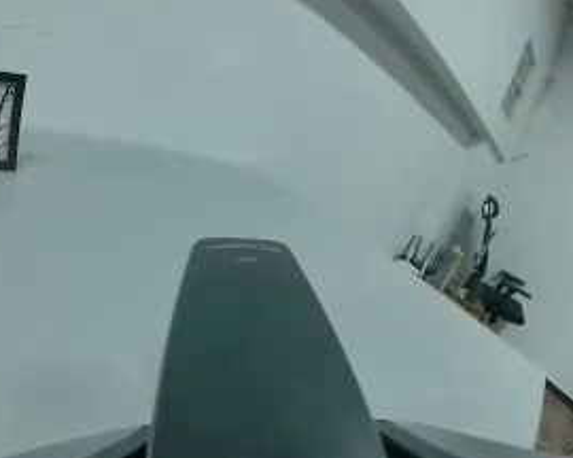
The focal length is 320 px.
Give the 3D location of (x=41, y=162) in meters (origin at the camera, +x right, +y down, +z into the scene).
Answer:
(-0.412, -0.127, 0.466)

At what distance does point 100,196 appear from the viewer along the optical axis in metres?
0.44

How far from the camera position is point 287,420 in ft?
0.27

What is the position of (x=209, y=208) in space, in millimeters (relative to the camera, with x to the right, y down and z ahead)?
(-133, -36, 544)

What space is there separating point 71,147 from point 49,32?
24.8 cm

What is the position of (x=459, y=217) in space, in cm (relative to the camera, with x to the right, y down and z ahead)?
(129.4, -11.5, 226.8)

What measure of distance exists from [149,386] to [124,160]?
1.805 ft

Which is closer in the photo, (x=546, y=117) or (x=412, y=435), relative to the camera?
(x=412, y=435)

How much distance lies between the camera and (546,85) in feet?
6.64

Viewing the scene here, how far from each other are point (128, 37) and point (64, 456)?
803 millimetres

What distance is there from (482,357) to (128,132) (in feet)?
2.82

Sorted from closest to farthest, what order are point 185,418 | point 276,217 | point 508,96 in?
point 185,418 < point 276,217 < point 508,96

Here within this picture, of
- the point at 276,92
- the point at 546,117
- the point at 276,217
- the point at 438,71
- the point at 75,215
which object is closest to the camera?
the point at 75,215

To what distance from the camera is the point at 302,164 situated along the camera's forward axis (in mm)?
1126

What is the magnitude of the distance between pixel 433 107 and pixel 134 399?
166.2 centimetres

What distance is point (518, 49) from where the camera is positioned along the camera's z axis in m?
1.50

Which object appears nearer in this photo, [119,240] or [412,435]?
[412,435]

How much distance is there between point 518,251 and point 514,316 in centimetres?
56.5

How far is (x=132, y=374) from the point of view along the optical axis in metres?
0.20

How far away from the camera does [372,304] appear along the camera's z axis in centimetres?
44.4

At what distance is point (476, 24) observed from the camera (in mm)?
1160

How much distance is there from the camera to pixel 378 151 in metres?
1.34

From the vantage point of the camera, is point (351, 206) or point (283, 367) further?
point (351, 206)
